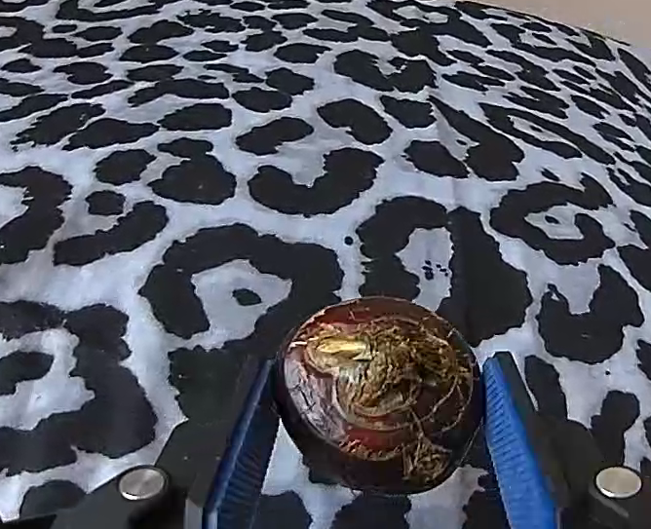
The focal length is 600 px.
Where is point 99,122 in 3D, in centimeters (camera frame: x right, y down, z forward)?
(-10.6, -6.4, 26.1)

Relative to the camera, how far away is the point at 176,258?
0.213 m

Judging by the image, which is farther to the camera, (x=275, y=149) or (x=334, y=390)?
(x=275, y=149)

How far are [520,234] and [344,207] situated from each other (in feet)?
0.246

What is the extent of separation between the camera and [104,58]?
30.9cm

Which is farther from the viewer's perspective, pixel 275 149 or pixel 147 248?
pixel 275 149

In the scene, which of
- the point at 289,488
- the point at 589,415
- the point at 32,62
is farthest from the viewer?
the point at 32,62

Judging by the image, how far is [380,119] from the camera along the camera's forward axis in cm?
29.4

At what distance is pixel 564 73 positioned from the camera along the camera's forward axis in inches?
14.59

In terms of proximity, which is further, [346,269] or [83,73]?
[83,73]

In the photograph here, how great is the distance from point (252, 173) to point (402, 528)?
5.94 inches

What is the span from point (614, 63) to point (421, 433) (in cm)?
39.6

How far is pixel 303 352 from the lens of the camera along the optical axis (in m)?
0.116

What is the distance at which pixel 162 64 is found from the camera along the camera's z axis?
31.0 centimetres

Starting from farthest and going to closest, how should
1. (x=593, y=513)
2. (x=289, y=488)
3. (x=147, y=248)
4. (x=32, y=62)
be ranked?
(x=32, y=62) → (x=147, y=248) → (x=289, y=488) → (x=593, y=513)

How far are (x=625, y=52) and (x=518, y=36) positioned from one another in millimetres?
101

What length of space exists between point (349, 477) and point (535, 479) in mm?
40

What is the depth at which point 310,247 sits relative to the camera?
0.224 meters

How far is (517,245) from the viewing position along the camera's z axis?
0.239 m

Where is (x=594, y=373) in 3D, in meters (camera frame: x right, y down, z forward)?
(0.098, 0.042, 0.203)

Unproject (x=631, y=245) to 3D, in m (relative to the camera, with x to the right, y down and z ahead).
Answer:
(0.139, -0.007, 0.249)

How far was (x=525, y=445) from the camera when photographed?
3.56 inches

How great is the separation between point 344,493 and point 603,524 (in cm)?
10.2
